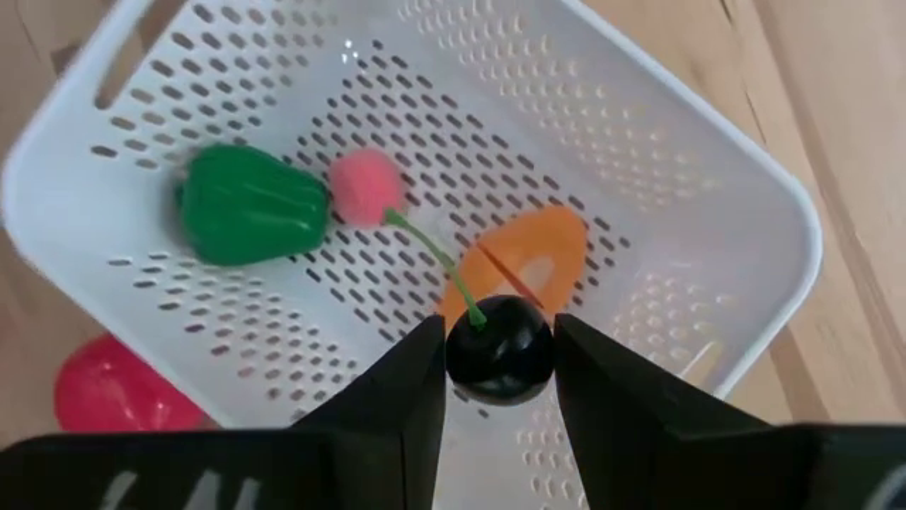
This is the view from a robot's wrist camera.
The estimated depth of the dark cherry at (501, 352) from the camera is 10.0 centimetres.
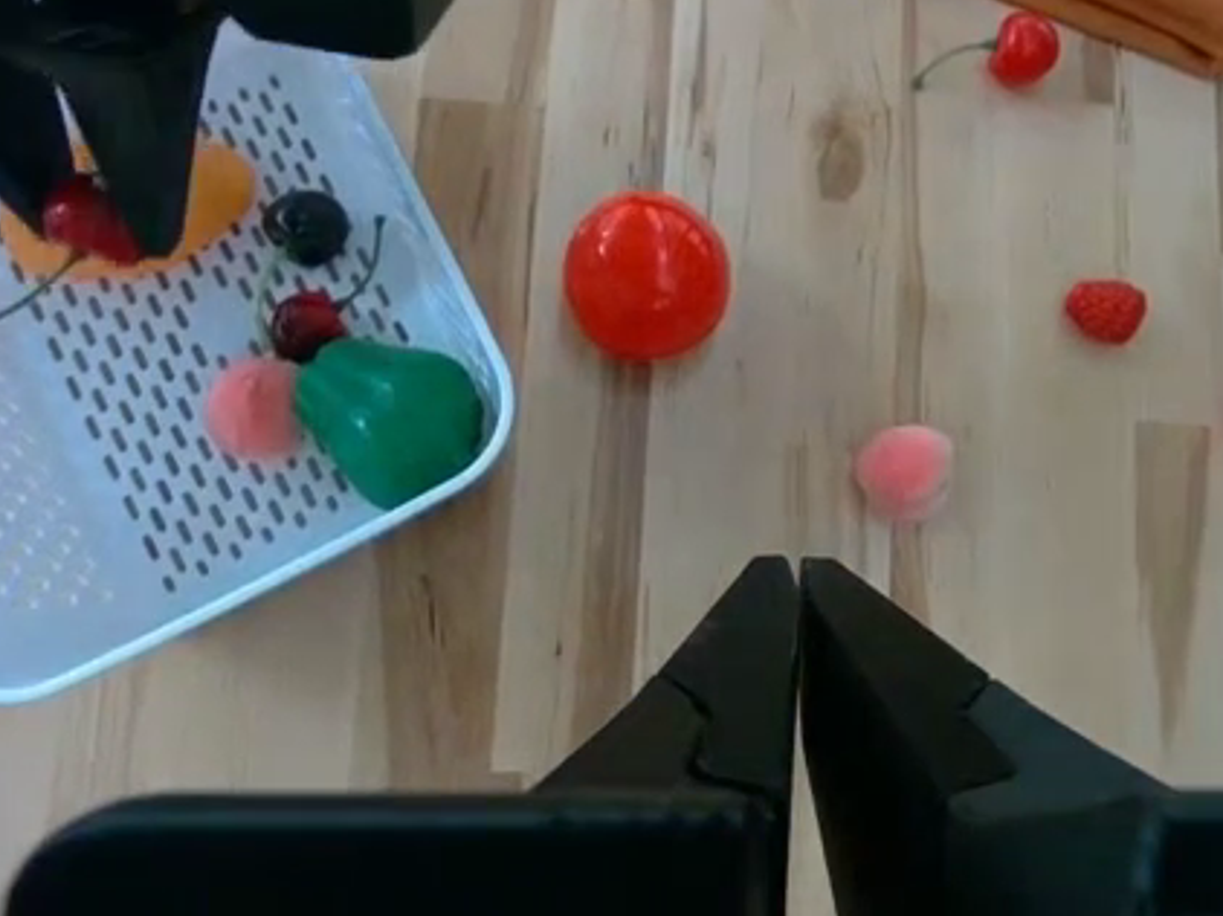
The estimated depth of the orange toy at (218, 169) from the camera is 29.9 centimetres.
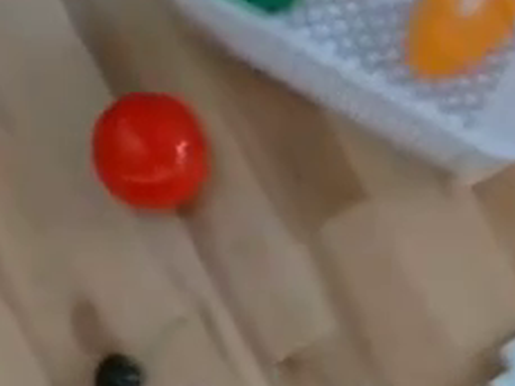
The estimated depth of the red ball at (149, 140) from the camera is 32.4 centimetres.
